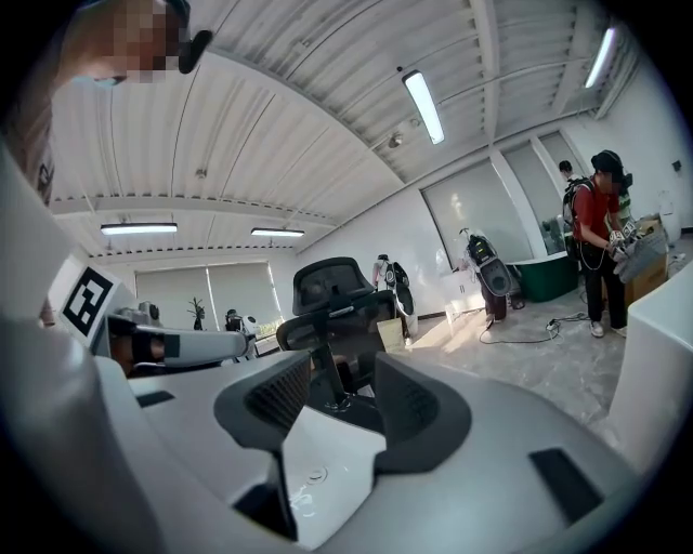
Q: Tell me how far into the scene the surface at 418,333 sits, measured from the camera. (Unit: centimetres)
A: 254.5 centimetres
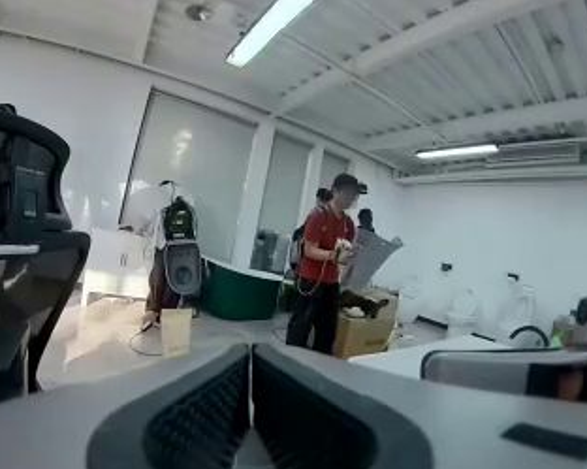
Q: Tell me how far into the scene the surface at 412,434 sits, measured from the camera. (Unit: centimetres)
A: 5.3 centimetres
